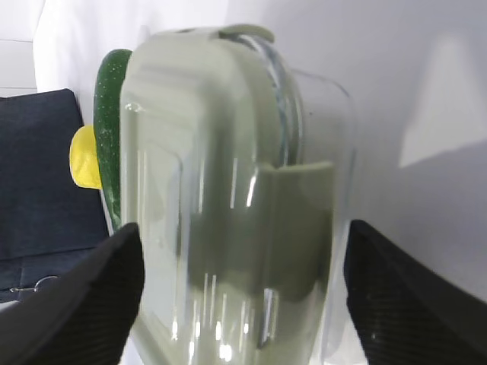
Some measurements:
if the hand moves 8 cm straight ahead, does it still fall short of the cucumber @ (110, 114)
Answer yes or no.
Yes
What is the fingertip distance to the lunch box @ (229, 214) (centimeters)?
2.8
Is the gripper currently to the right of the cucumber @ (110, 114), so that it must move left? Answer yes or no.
Yes
